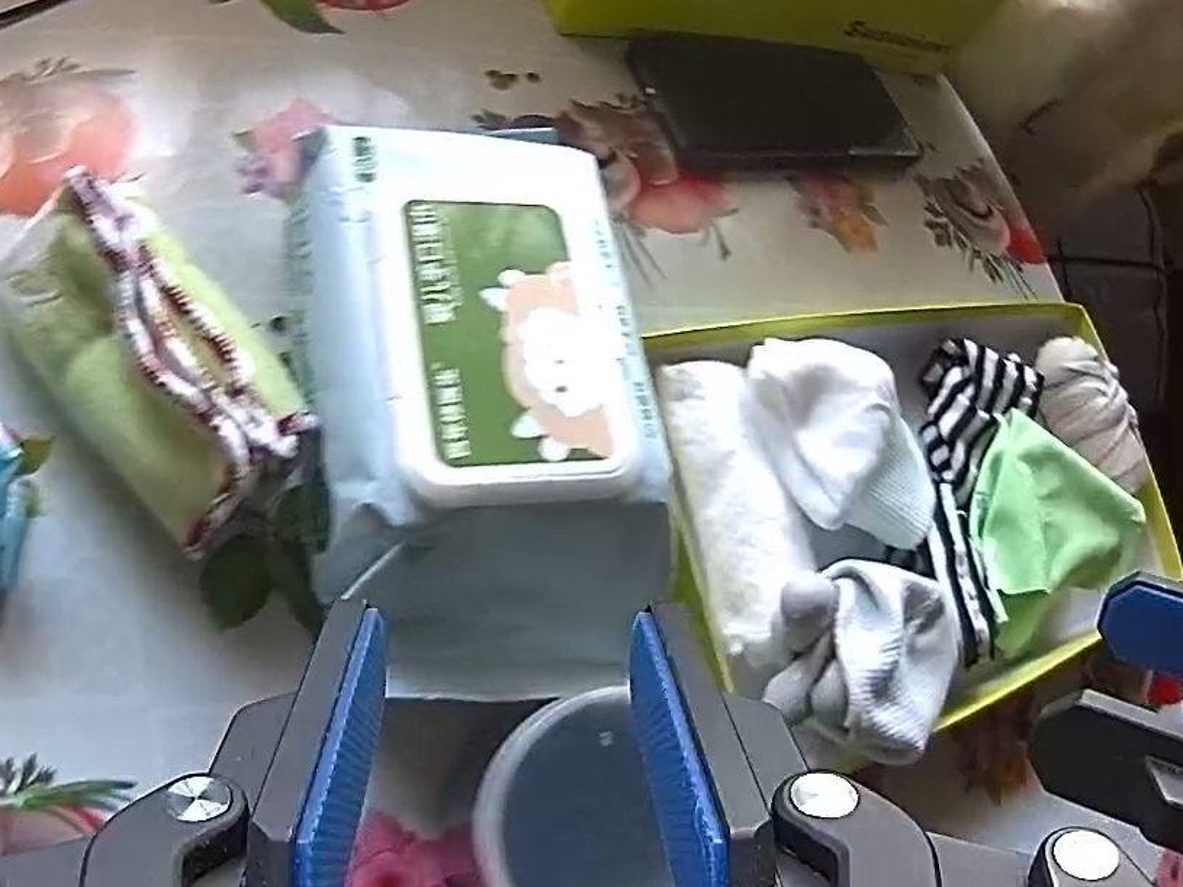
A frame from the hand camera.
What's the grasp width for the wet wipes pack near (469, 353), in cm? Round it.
Looks like 9 cm.
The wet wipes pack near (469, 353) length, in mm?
166 mm end to end.
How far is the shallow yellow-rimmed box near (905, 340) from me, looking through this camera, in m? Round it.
0.35 m.
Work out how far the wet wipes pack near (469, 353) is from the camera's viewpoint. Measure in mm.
About 228 mm.
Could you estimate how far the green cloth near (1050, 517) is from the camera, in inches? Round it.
Depth: 12 in.
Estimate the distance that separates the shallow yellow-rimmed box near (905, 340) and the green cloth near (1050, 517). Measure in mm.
Roughly 98 mm in a straight line.
